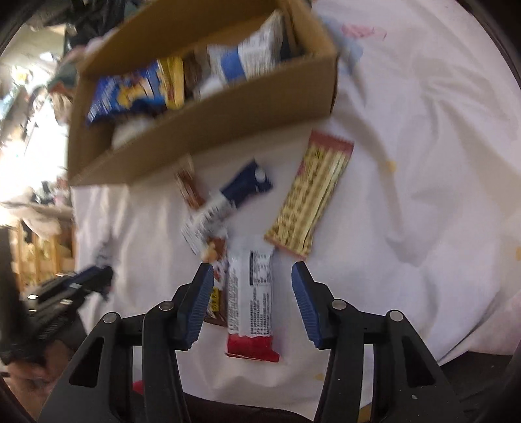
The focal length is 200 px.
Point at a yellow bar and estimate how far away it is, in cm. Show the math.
Position in the image: (309, 198)
Endpoints: (291, 185), (329, 202)
Size in the image = √((329 − 291)² + (202 − 185)²) = 42 px
Physical size ≈ 3.0 cm
Depth = focal length × physical size / size in the image = 200 × 3.0 / 42 = 14.3 cm
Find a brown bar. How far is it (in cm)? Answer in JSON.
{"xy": [217, 296], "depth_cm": 15.4}
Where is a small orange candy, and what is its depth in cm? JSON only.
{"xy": [189, 187], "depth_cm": 18.8}
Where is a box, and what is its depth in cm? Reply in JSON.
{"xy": [208, 120], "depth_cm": 12.3}
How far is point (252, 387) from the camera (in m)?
0.134
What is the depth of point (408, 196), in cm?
11.0
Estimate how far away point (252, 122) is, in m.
0.141
